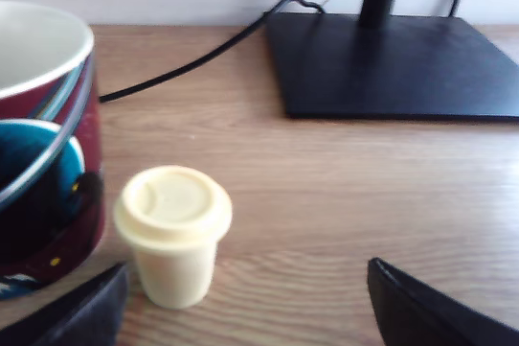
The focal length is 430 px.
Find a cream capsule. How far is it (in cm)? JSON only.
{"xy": [171, 233], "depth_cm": 12.6}
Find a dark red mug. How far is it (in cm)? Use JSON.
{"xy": [5, 147], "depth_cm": 11.6}
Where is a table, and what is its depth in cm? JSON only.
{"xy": [340, 203], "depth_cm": 20.5}
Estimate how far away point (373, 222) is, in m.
0.195
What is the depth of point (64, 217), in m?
0.146
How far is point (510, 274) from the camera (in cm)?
17.4
